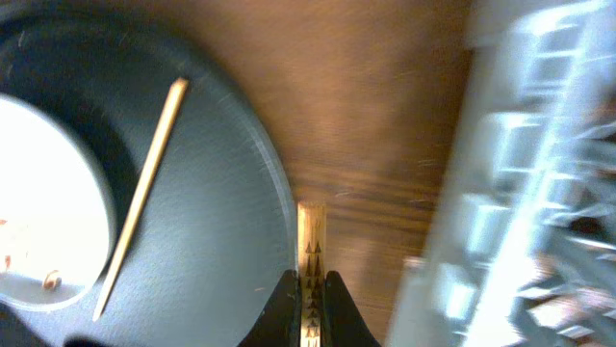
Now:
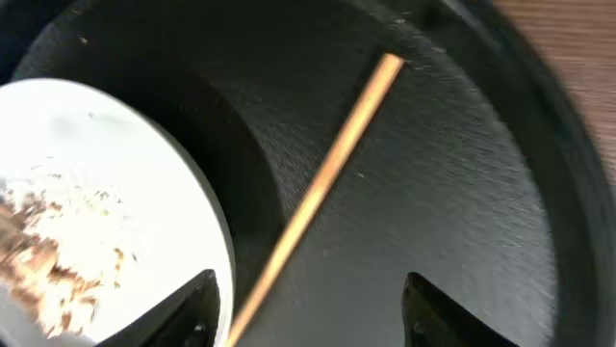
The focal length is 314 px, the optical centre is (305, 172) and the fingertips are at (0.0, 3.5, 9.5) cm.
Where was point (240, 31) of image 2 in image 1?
[101, 66]
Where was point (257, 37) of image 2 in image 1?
[110, 70]
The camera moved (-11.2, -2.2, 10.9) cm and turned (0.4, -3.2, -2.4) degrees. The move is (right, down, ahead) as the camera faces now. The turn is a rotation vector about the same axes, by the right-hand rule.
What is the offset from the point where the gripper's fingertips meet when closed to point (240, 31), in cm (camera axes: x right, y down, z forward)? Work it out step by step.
Same point in image 1: (101, 66)
Lens distortion: small
Corrected for the turn = (101, 66) rotated by (-0.4, 3.2, 2.4) degrees = (130, 64)
Shift in x = 130 - 240 = -110 px
Pixels from centre = 130 - 305 = -175 px
Depth = (focal length * move right - pixels from centre * move ahead) / shift = (314 * (-11.2) - (-175) * 10.9) / (-110) = (-3516.8 - (-1907.5)) / (-110) = -1609.3 / (-110) = 14.6 cm
Right of the camera = (x - centre x) * depth / focal length = (240 - 305) * 14.6 / 314 = -3.0 cm
Down from the camera = (y - centre y) * depth / focal length = (31 - 172) * 14.6 / 314 = -6.6 cm
Offset = (right, down, depth) - fingertips = (-3.0, -6.6, 14.6) - (0.0, 3.5, 9.5) = (-3.0, -10.1, 5.1) cm
Between the fingers? no
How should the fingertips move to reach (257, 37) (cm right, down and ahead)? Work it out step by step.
Same point in image 1: (110, 70)
Lens distortion: small
Corrected for the turn = (110, 70) rotated by (-0.4, 3.2, 2.4) degrees = (138, 68)
Shift in x = 138 - 257 = -119 px
Pixels from centre = 138 - 305 = -167 px
Depth = (focal length * move right - pixels from centre * move ahead) / shift = (314 * (-11.2) - (-167) * 10.9) / (-119) = (-3516.8 - (-1820.3)) / (-119) = -1696.5 / (-119) = 14.3 cm
Right of the camera = (x - centre x) * depth / focal length = (257 - 305) * 14.3 / 314 = -2.2 cm
Down from the camera = (y - centre y) * depth / focal length = (37 - 172) * 14.3 / 314 = -6.1 cm
Offset = (right, down, depth) - fingertips = (-2.2, -6.1, 14.3) - (0.0, 3.5, 9.5) = (-2.2, -9.6, 4.8) cm
Between the fingers? no
